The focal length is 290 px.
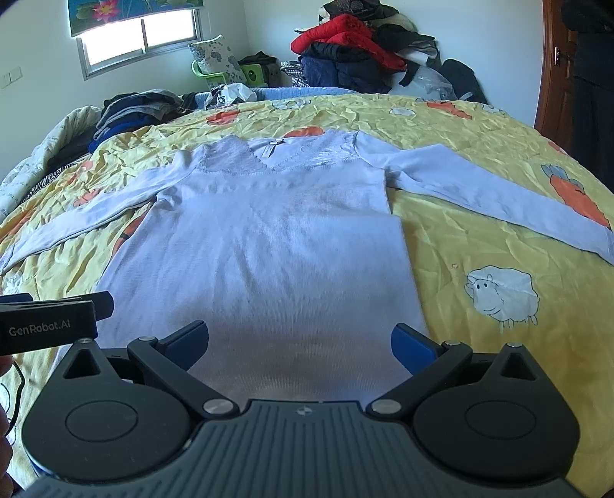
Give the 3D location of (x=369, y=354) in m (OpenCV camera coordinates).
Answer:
(0.042, 0.062, 0.170)

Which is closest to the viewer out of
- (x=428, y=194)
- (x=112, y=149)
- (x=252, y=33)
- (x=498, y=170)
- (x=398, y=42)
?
(x=428, y=194)

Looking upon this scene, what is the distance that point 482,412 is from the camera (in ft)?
0.155

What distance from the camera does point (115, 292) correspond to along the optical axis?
0.228 m

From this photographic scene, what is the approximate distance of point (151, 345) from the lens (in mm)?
83

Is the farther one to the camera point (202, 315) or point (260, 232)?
point (260, 232)

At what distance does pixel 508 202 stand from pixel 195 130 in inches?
23.49

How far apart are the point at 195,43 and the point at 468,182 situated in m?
2.289

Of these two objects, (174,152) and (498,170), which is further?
(174,152)

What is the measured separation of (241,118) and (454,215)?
0.553 meters

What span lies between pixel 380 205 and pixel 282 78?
263.2cm

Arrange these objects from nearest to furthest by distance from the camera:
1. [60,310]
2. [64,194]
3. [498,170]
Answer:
[60,310]
[498,170]
[64,194]

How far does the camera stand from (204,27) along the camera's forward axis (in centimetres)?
186.1

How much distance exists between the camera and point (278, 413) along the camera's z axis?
0.054 meters

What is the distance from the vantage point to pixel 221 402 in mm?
57

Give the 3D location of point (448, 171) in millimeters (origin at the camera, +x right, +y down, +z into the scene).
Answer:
(192, -112, 331)

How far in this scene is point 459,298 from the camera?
196 mm

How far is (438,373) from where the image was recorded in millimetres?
68

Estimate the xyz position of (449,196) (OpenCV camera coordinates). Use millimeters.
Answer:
(168, -69, 293)

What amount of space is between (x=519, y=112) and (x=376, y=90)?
1.104 m

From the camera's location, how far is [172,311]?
209 millimetres

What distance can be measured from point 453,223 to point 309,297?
170mm

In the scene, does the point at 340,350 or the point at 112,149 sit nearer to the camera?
the point at 340,350
